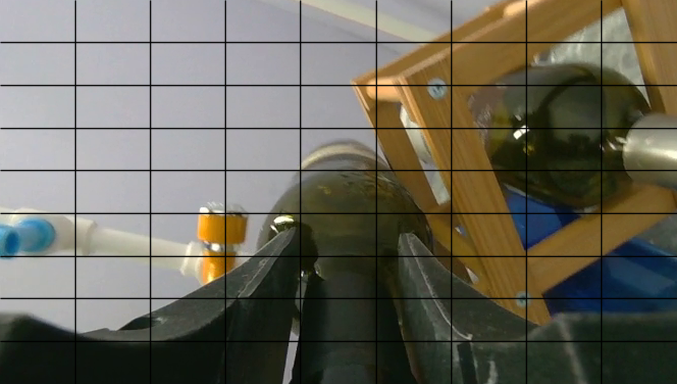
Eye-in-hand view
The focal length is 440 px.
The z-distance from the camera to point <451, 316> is 8 cm.
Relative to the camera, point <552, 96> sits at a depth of 20 cm.
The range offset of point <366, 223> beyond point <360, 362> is 6 cm.
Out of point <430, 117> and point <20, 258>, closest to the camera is point <430, 117>.
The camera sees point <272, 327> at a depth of 10 cm.
